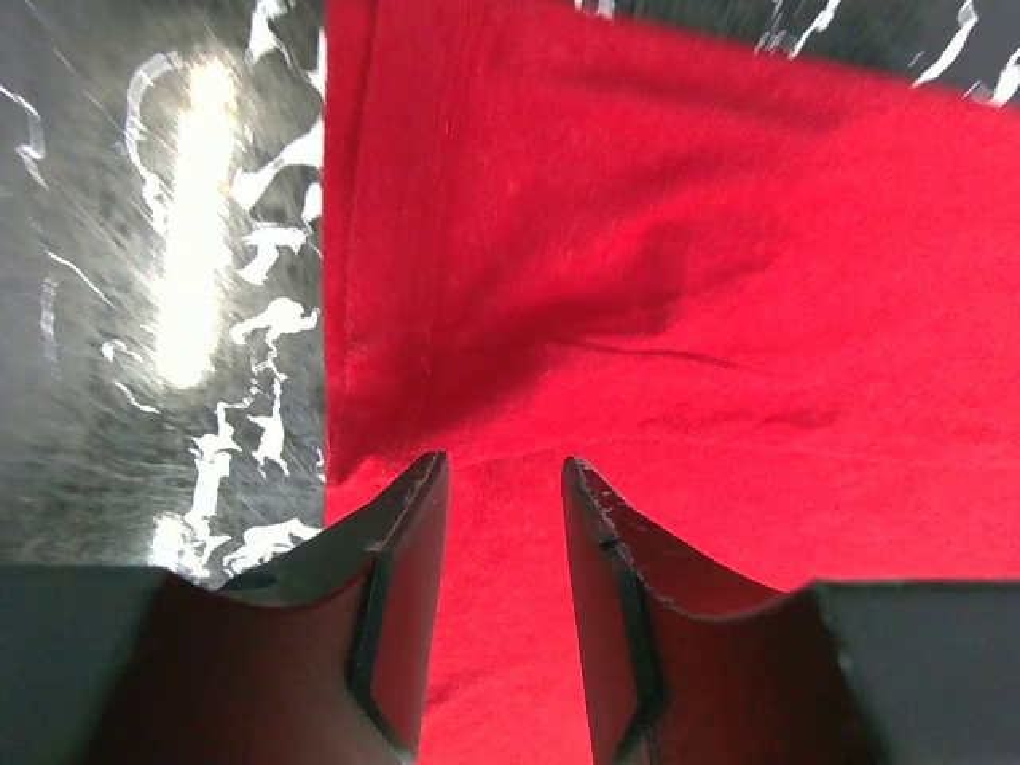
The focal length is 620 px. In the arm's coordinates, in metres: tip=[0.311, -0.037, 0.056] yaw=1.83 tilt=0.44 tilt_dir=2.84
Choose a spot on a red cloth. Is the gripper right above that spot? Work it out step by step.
Red cloth: pixel (710, 270)
Going straight down, the gripper lands at: (472, 389)
Error right in the picture ≈ 0.072 m
Error up in the picture ≈ 0.032 m
Picture right, in the arm's axes = (cos(yaw), sin(yaw)) = (cos(1.83), sin(1.83)) = (-0.256, 0.967)
Picture up, in the arm's axes = (-sin(yaw), cos(yaw)) = (-0.967, -0.256)
Move = error right × picture right + error up × picture up = 0.072 × (-0.256, 0.967) + 0.032 × (-0.967, -0.256) = (-0.049, 0.061) m
Goal = tip + move = (0.311, -0.037) + (-0.049, 0.061) = (0.262, 0.024) m
Distance to move = √((-0.049)² + 0.061²) = 0.078 m
Lined up (within 0.02 m)? 0.078 ≥ 0.02, so no
